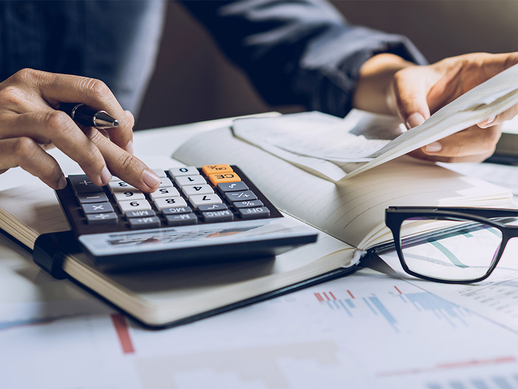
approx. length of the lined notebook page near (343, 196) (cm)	20.0
